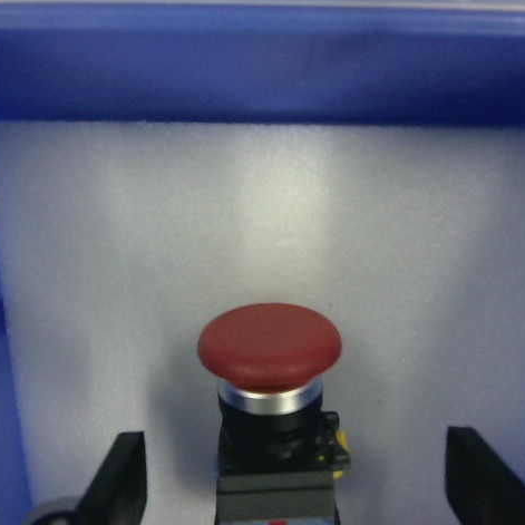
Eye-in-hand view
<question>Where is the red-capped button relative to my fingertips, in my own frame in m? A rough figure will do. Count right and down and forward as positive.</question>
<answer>(-0.01, -0.04, -0.02)</answer>
